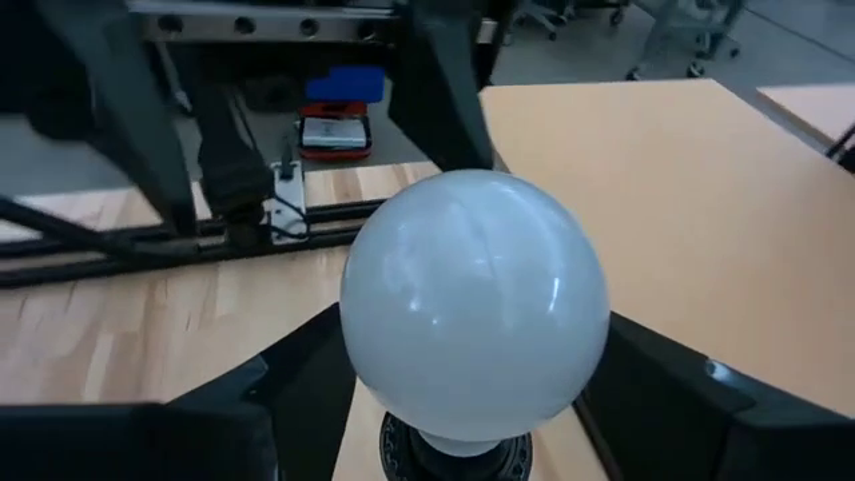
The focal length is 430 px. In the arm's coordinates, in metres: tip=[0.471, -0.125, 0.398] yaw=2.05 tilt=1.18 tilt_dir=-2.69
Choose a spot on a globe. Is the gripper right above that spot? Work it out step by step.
Globe: at (476, 307)
Spot straight below the gripper: (471, 316)
Error right in the picture ≈ -0.004 m
Error up in the picture ≈ -0.018 m, ignoring height (the point only appears above the landing spot because of the viewpoint)
Picture right, in the arm's axes = (cos(yaw), sin(yaw)) = (cos(2.05), sin(2.05)) = (-0.461, 0.887)
Picture up, in the arm's axes = (-sin(yaw), cos(yaw)) = (-0.887, -0.461)
Move = error right × picture right + error up × picture up = -0.004 × (-0.461, 0.887) + (-0.018) × (-0.887, -0.461) = (0.018, 0.005) m
New position = tip + move = (0.471, -0.125) + (0.018, 0.005) = (0.489, -0.120) m
Length of the move = √(0.018² + 0.005²) = 0.019 m
Lined up (within 0.02 m)? 0.019 < 0.02, so yes
